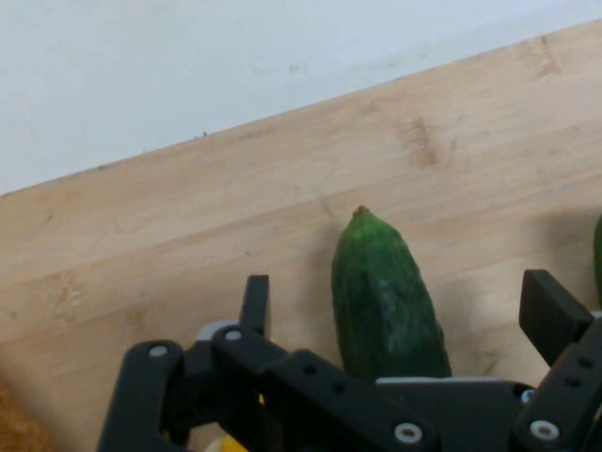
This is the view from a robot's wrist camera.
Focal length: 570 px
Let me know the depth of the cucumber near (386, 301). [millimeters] approx. 193 mm
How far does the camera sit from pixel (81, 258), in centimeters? approx. 26.2 cm
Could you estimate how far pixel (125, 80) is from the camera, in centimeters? approx. 29.5 cm
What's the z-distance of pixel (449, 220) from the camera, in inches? approx. 9.6 in
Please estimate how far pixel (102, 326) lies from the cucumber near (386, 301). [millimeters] approx. 132 mm
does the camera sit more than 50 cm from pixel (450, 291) no
